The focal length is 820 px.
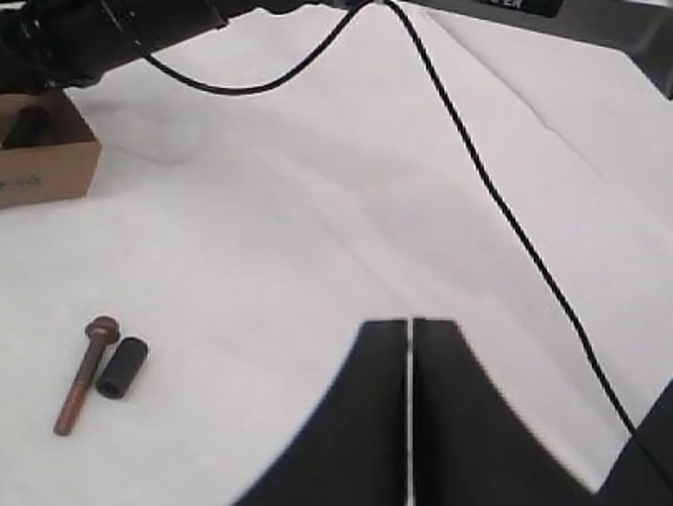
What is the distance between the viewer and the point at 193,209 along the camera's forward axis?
614 millimetres

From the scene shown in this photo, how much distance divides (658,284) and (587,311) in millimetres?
122

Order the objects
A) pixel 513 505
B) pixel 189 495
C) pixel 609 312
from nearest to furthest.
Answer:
pixel 513 505 → pixel 189 495 → pixel 609 312

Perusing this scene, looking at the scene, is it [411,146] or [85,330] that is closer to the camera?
[85,330]

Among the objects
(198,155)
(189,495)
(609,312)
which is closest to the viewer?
(189,495)

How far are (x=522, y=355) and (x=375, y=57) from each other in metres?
0.37

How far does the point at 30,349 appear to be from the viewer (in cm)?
49.4

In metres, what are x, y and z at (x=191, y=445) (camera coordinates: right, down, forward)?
(-0.082, 0.109, 0.495)

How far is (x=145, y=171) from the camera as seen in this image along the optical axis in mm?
619

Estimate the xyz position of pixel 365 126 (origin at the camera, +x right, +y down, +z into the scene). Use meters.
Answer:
(0.027, -0.119, 0.770)

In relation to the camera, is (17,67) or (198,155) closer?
(17,67)

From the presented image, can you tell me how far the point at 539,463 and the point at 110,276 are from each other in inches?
19.50

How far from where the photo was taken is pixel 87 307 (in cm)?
52.6

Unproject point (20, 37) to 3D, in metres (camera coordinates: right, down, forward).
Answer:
(-0.180, -0.124, 0.476)

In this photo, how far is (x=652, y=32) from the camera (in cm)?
38.9

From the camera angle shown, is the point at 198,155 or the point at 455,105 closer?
the point at 198,155

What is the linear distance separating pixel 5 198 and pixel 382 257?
27.6 centimetres

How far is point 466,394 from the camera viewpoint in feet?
0.31

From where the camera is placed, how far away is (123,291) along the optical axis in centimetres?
54.4

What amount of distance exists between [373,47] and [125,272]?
43.5 centimetres

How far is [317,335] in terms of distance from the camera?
0.58 metres

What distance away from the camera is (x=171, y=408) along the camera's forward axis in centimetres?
50.6

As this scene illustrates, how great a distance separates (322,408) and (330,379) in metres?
0.48
